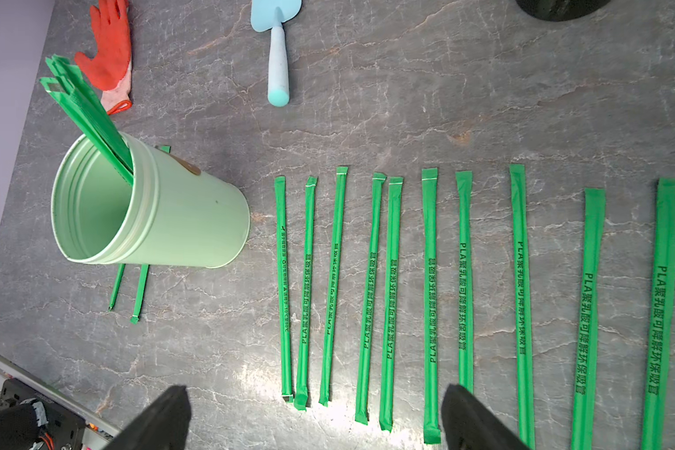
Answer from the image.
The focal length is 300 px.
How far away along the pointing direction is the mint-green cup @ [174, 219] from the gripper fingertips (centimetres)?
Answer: 17.6 cm
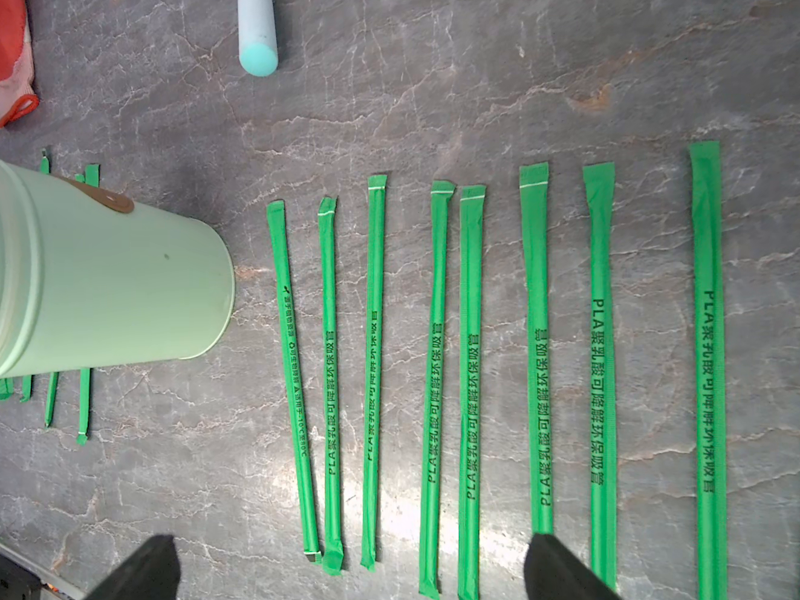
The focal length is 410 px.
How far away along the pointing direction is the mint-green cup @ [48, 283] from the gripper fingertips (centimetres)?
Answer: 11.4 cm
